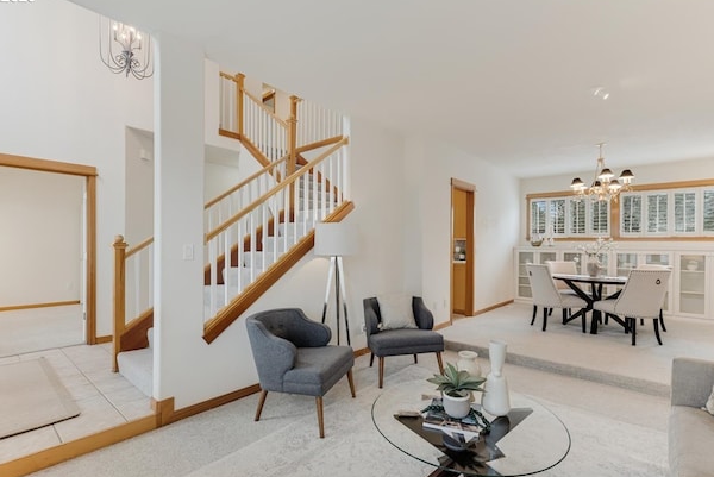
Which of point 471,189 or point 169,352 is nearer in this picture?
point 169,352

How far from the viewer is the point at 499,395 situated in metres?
1.87

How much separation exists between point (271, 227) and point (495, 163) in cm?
419

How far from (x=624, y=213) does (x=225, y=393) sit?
23.7ft

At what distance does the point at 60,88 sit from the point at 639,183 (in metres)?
8.83

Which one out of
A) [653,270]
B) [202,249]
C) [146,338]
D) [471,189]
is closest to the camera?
[202,249]

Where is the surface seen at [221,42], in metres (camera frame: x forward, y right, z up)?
(2.65, -1.00, 1.46)

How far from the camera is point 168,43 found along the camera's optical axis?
2.57 meters

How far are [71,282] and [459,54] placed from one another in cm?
829

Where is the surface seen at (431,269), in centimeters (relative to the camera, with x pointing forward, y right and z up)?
(484, 102, -43)

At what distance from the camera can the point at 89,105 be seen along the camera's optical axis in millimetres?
4393

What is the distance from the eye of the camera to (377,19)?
2.30 metres

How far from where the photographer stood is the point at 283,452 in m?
2.24

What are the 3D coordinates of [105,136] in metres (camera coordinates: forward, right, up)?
(4.49, -3.16, 1.28)

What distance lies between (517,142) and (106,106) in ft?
18.0

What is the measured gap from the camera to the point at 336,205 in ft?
13.8

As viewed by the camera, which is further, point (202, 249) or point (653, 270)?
point (653, 270)

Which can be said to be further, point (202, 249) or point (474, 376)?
point (202, 249)

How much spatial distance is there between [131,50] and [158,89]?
1.86m

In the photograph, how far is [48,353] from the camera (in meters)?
3.87

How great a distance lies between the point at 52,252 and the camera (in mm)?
7034

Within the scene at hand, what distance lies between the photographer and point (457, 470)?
1489 millimetres

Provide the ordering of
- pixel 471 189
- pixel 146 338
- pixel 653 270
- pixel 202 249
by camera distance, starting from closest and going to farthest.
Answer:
pixel 202 249, pixel 146 338, pixel 653 270, pixel 471 189
